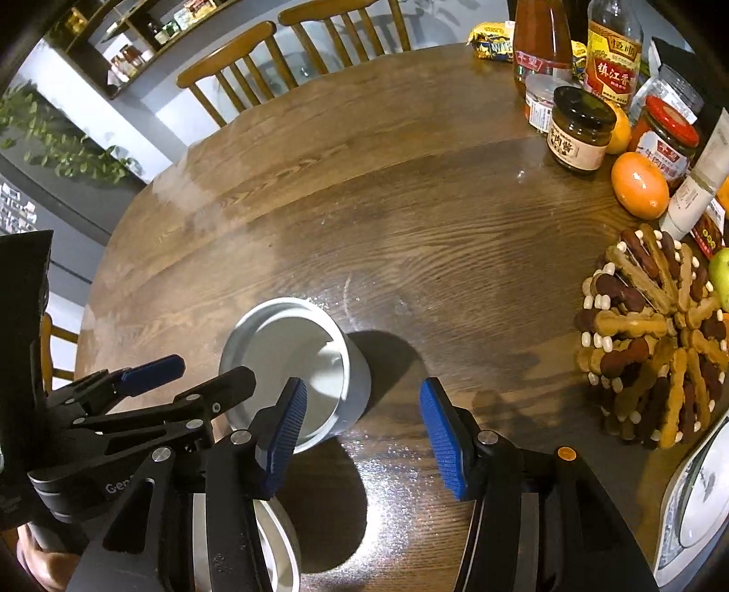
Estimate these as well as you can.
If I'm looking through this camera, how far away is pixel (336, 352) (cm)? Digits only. 19.5
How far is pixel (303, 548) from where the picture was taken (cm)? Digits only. 15.1
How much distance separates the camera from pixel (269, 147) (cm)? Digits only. 31.9
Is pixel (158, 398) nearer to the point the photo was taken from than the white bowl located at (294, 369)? no
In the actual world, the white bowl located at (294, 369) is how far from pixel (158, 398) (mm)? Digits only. 190
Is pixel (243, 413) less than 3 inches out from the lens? no
